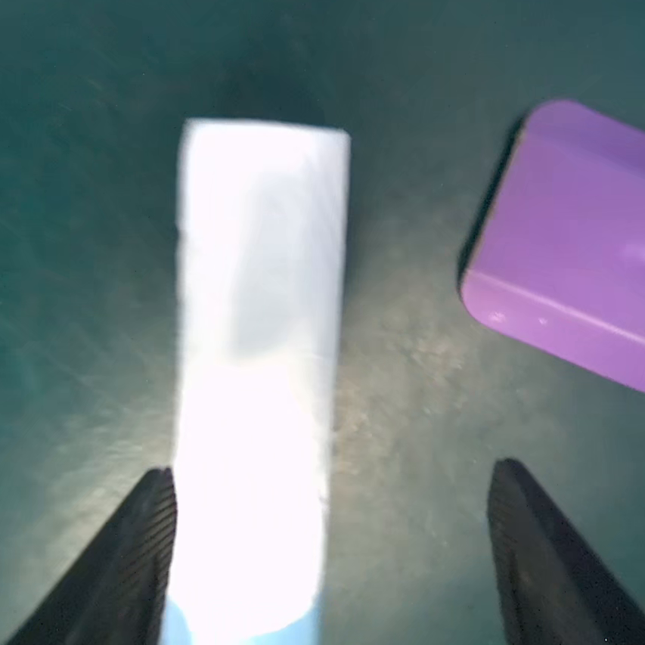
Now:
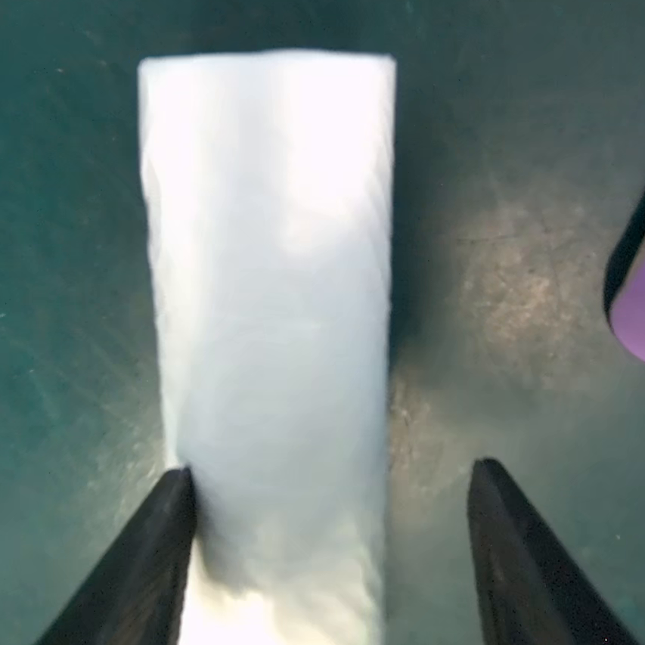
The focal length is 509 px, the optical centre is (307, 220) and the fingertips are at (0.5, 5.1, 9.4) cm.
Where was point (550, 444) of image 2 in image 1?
[427, 391]
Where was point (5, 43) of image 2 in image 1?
[24, 86]
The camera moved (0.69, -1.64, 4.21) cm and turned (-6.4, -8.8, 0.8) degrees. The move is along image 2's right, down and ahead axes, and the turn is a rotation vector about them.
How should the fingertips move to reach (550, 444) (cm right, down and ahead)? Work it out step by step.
Same point in image 1: (427, 391)
Lens distortion: small
Without the rotation = (427, 391) rotated by (6.4, 8.8, -0.8) degrees = (510, 334)
Disparity in y = 334 - 444 = -110 px
Pixels from centre = 334 - 220 = 114 px
Depth = (focal length * move down - pixels from centre * move ahead) / disparity = (509 * (-1.64) - 114 * 4.21) / (-110) = (-834.76 - 479.94) / (-110) = -1314.7 / (-110) = 12.0 cm
Right of the camera ~ 5.7 cm
Down from the camera ~ 4.9 cm
From the fingertips = (right, down, depth) - fingertips = (5.7, 4.9, 12.0) - (0.5, 5.1, 9.4) = (5.2, -0.2, 2.6) cm
If I closed now, would that point be between the fingertips? no
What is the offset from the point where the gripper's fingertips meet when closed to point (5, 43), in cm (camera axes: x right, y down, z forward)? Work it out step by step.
Same point in image 1: (24, 86)
Lens distortion: small
Without the rotation = (24, 86) rotated by (6.4, 8.8, -0.8) degrees = (109, 38)
Disparity in x = 109 - 5 = 104 px
Pixels from centre = 109 - 307 = -198 px
Depth = (focal length * move right - pixels from centre * move ahead) / disparity = (509 * 0.69 - (-198) * 4.21) / 104 = (351.21 - (-833.58)) / 104 = 1184.79 / 104 = 11.4 cm
Right of the camera ~ -6.8 cm
Down from the camera ~ -3.7 cm
From the fingertips = (right, down, depth) - fingertips = (-6.8, -3.7, 11.4) - (0.5, 5.1, 9.4) = (-7.3, -8.8, 2.0) cm
If I closed now, would that point be between the fingertips? no
